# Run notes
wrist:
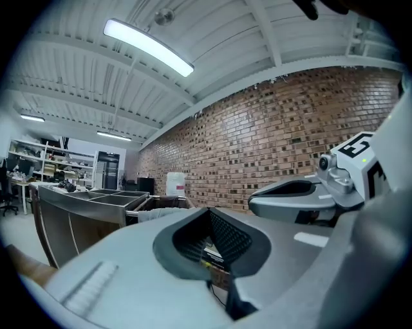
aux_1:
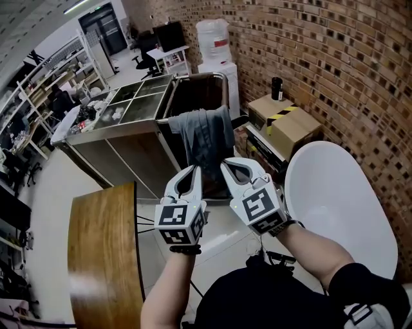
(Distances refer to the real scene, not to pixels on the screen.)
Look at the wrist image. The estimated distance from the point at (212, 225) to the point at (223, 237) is 2.0 centimeters.
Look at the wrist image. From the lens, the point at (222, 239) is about 7.6 centimeters away.
